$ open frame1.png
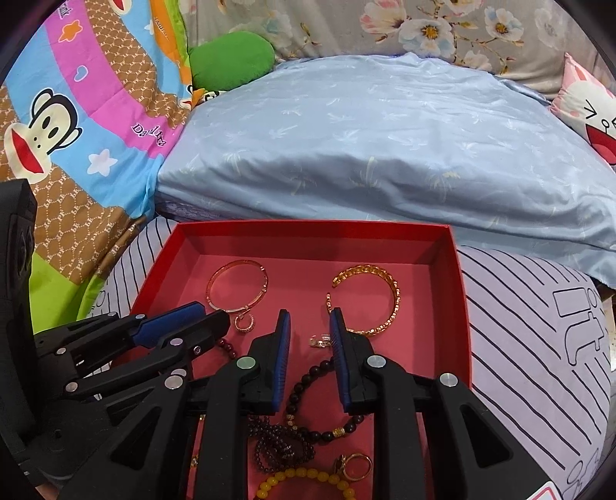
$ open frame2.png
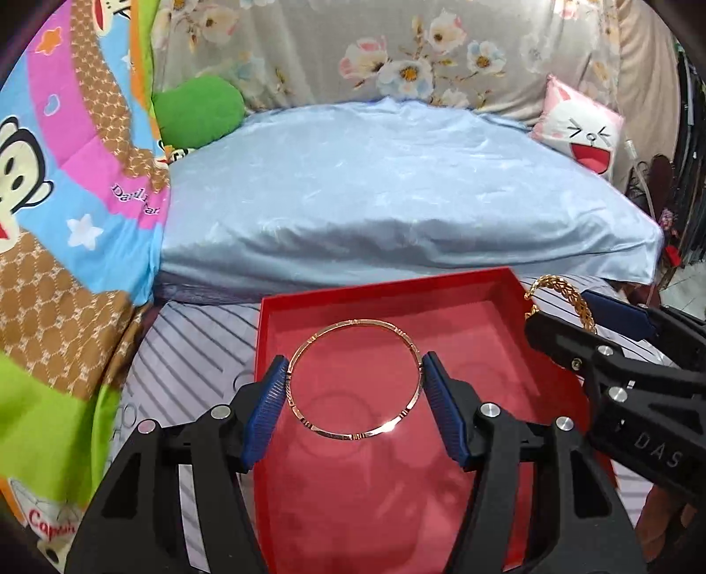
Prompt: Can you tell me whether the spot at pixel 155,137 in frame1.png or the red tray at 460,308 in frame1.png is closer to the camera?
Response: red tray at 460,308 in frame1.png

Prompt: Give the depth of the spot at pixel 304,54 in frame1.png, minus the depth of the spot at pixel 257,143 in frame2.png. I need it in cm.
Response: 10.7

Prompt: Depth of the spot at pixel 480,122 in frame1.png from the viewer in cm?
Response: 27.9

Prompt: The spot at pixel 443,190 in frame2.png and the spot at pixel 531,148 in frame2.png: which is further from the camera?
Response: spot at pixel 531,148 in frame2.png

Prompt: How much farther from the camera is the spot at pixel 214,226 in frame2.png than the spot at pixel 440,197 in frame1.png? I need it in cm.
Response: 8.6

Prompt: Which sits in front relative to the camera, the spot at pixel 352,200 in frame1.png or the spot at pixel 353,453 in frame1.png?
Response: spot at pixel 353,453 in frame1.png

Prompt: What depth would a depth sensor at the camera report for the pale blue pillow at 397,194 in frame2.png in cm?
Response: 37.3

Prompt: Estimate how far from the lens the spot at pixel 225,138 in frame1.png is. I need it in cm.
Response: 34.1

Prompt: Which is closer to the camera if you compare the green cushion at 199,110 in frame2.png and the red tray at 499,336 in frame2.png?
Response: red tray

